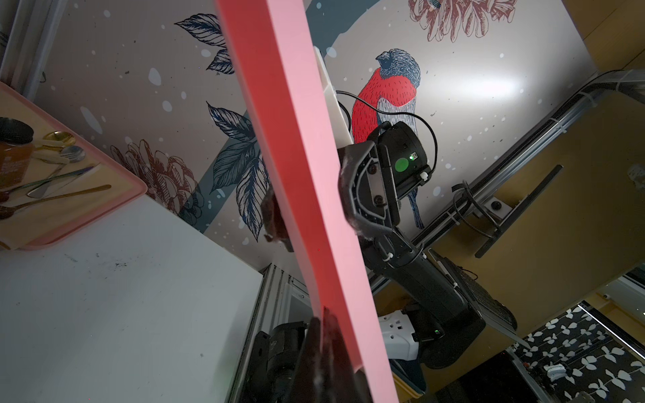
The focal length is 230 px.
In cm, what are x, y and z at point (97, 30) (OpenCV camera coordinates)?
(-49.0, -34.3, 49.6)

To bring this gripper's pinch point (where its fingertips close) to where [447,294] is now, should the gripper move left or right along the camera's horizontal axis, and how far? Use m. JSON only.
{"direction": "right", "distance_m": 0.189}

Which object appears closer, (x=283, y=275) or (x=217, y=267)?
(x=217, y=267)

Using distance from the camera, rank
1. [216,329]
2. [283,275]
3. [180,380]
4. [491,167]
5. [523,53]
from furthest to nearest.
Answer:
1. [283,275]
2. [491,167]
3. [523,53]
4. [216,329]
5. [180,380]

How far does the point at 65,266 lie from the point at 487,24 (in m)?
0.921

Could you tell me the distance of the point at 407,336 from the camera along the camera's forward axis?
38.0cm

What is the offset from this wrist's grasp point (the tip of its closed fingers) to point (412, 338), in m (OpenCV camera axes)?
(0.153, 0.170, 0.283)

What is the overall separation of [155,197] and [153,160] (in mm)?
104

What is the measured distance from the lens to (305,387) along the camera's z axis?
0.062 meters

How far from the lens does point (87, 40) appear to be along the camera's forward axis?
0.503m

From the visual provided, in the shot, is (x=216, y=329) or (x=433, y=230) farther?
(x=433, y=230)

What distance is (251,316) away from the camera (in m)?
0.551

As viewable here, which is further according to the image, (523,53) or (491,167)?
(491,167)

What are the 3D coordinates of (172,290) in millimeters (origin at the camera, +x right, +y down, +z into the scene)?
(-301, 178, 458)

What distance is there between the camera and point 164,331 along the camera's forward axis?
1.315 ft

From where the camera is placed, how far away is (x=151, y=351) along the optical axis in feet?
1.209

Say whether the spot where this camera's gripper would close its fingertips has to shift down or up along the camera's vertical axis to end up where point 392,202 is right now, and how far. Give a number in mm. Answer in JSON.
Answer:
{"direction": "up", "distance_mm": 46}

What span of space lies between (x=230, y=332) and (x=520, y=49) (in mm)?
876

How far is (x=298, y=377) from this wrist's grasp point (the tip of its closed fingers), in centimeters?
3.1

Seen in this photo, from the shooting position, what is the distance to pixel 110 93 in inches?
21.37

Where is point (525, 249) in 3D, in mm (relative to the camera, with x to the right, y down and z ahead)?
(704, 168, 778)

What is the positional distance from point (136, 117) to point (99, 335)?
1.503ft

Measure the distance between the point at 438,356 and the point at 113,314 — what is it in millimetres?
534

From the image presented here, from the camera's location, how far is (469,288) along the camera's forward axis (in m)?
0.561

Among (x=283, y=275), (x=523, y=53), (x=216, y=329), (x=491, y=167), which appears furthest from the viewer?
(x=283, y=275)

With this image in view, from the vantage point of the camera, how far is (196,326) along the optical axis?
1.450ft

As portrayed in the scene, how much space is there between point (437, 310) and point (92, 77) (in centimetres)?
85.3
